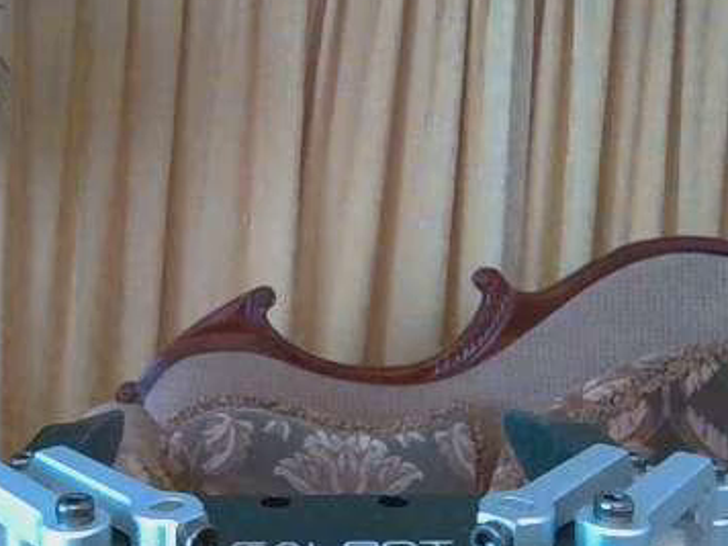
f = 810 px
Q: What's the range from the camera to the spot at (305, 15)?
A) 2.43 m
B) 3.81 m
A: A
Q: Camera-wise, the spot at (659, 375) or the spot at (397, 84), which is closer?
A) the spot at (659, 375)
B) the spot at (397, 84)
A: A
Q: How far is the spot at (37, 170) from where the picture was taken?
A) 2.39 m
B) 1.28 m
A: A
